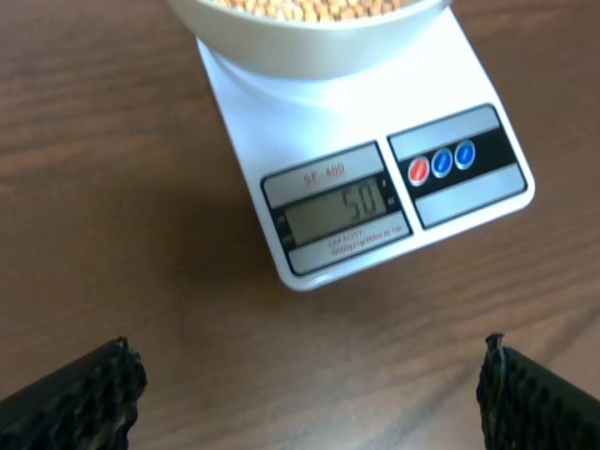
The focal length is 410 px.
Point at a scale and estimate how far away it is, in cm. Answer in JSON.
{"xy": [379, 151], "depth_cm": 22.1}
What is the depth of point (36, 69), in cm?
24.4
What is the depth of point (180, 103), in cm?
24.3
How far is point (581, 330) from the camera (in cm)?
22.3
